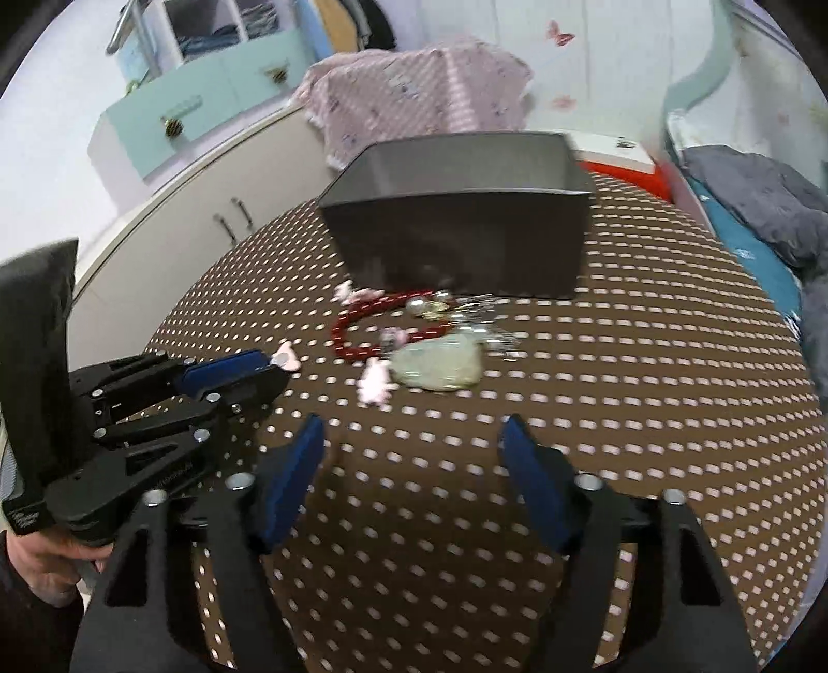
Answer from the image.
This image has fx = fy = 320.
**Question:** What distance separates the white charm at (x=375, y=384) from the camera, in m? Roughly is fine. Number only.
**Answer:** 0.15

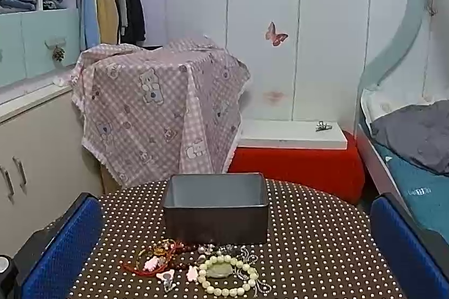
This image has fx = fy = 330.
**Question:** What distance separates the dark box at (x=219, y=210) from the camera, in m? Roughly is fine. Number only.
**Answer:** 0.42

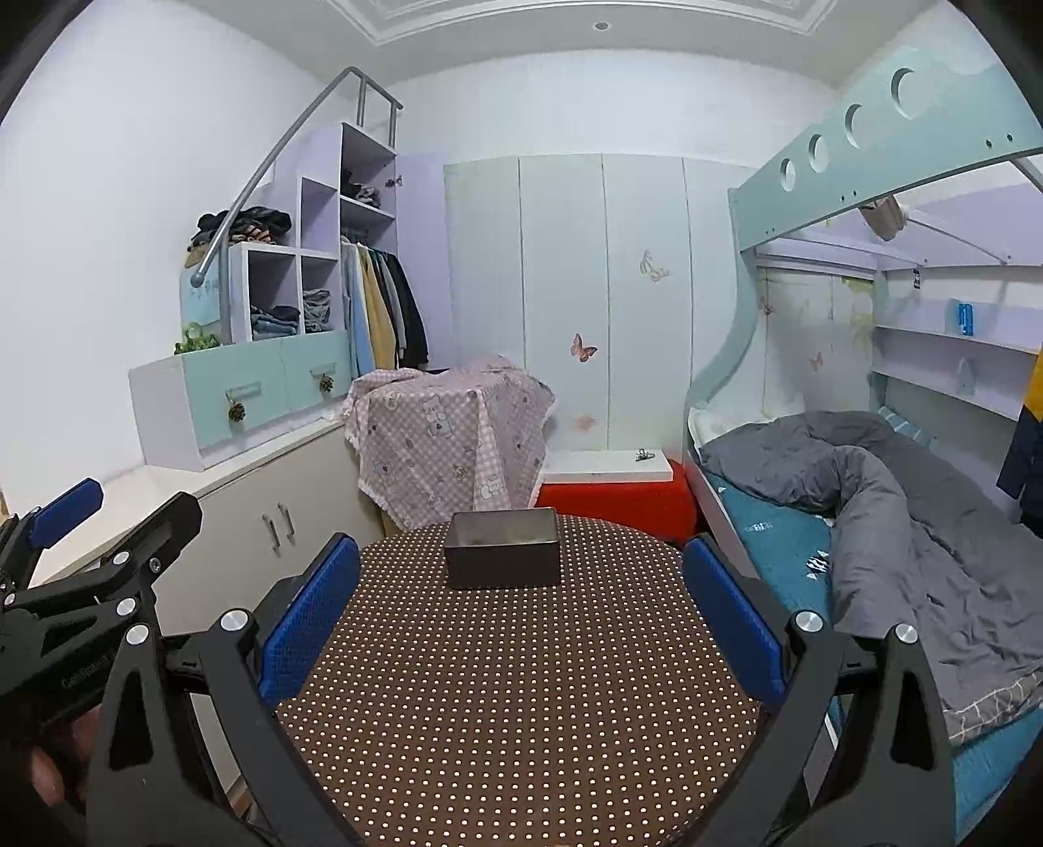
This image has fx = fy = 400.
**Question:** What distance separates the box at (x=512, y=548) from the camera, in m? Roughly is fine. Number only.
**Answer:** 0.47

